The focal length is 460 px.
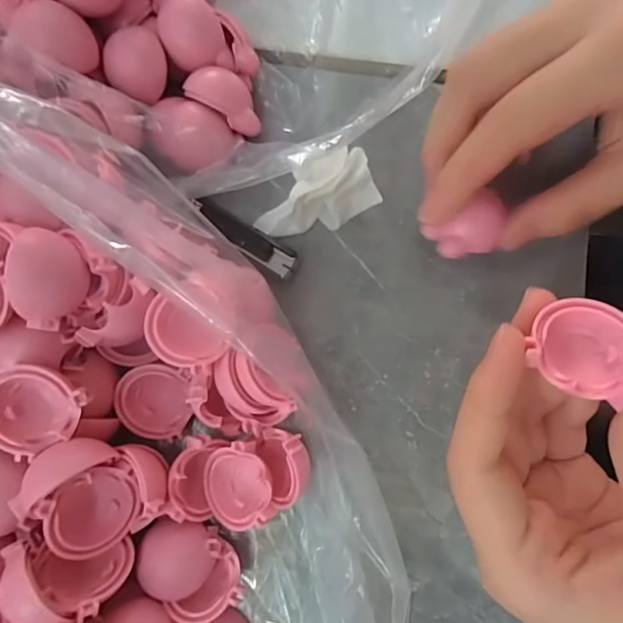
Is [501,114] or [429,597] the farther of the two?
[429,597]

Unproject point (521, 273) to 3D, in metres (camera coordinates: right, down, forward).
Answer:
(0.094, -0.016, 0.197)

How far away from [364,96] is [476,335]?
0.401 ft

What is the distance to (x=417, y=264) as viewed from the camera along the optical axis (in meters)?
0.20

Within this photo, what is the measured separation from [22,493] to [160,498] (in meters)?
0.04

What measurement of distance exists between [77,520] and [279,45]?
217mm

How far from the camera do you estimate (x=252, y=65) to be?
209 mm

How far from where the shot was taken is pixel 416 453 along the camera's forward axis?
18.5 centimetres

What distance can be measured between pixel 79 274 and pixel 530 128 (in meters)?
0.15

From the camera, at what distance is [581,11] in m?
0.14

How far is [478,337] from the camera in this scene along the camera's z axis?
193 mm

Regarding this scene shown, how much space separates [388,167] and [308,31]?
0.08 m

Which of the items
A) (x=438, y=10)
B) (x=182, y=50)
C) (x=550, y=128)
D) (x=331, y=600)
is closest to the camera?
(x=550, y=128)

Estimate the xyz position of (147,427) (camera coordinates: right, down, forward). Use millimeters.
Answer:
(-63, 46, 183)

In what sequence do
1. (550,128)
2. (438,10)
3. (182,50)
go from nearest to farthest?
(550,128) → (182,50) → (438,10)

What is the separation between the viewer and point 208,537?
17.0cm

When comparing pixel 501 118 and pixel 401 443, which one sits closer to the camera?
pixel 501 118

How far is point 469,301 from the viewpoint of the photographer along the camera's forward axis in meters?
0.20

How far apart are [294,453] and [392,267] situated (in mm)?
91

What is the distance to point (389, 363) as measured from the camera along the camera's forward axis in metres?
0.19

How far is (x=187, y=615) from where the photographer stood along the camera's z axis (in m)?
0.16

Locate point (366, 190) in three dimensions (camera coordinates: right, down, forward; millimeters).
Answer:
(25, -51, 199)

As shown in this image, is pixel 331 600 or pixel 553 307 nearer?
pixel 553 307
